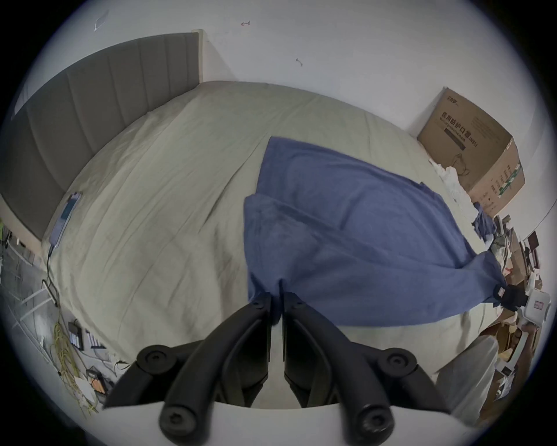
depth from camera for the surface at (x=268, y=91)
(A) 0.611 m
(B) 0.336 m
A
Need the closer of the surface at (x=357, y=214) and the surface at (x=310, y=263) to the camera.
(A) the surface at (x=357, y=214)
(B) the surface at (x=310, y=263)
B
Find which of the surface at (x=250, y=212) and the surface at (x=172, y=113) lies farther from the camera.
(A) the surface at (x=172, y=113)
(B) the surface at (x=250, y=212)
A
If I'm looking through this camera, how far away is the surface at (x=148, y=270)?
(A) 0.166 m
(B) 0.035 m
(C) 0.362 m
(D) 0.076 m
A
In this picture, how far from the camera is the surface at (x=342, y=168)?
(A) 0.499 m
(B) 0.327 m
B
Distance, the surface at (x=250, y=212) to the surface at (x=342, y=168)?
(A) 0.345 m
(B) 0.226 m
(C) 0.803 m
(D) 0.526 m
B
